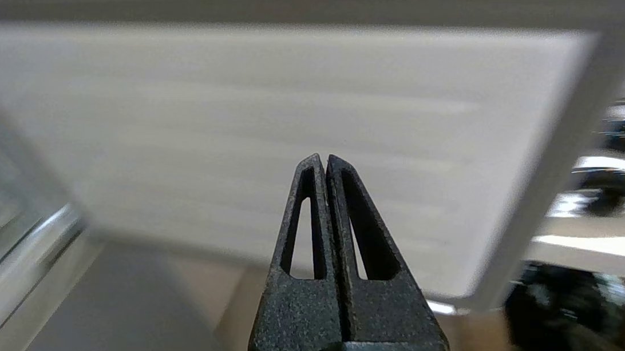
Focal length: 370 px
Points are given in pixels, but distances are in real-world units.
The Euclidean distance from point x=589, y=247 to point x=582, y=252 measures 1 centimetre.
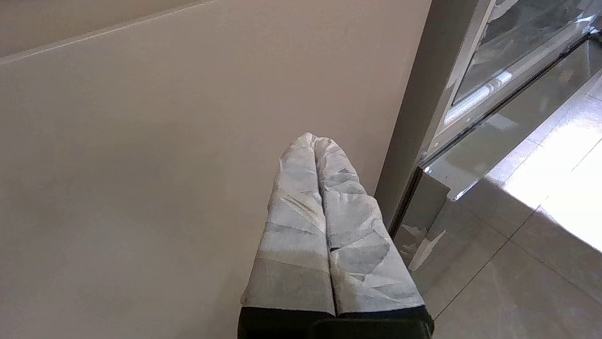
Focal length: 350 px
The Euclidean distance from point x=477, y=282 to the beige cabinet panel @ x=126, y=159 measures 116 centimetres.
